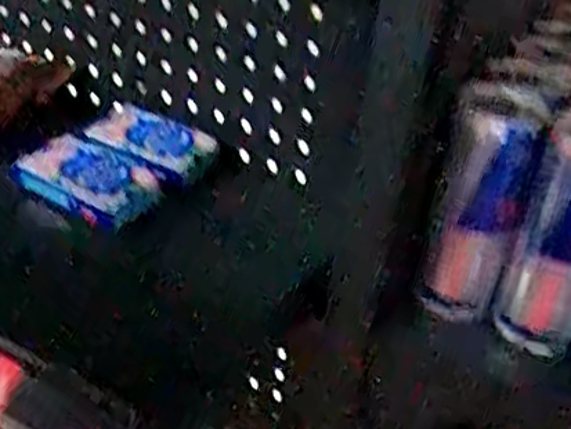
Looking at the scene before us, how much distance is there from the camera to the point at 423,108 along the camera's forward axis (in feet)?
1.503

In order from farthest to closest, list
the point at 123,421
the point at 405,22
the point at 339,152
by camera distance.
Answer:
the point at 123,421 > the point at 339,152 > the point at 405,22

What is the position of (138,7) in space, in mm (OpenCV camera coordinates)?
(-106, -149, 582)

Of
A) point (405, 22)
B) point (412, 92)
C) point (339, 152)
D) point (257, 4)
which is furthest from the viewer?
point (339, 152)

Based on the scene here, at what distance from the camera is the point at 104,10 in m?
0.597

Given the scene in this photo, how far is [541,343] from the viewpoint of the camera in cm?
47.3

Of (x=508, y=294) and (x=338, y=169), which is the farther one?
(x=338, y=169)

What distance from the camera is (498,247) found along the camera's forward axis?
0.466m

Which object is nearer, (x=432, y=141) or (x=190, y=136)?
(x=432, y=141)

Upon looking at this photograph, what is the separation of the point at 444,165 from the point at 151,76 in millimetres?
248

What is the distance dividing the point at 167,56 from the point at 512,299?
0.299 m

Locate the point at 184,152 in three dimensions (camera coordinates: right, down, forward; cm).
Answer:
(-7.3, -4.4, 57.9)

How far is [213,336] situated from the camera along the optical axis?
73.9cm

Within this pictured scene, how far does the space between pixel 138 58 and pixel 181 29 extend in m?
0.051

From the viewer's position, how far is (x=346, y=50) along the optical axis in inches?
18.76

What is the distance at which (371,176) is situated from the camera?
0.565m

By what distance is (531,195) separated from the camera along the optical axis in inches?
17.73

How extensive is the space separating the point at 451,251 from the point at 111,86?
296 mm

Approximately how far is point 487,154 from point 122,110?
0.300 metres

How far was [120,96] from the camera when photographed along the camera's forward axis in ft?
2.052

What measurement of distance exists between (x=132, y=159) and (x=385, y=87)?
0.194m

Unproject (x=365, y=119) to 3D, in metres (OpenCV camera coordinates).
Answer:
(0.052, -0.062, 0.520)
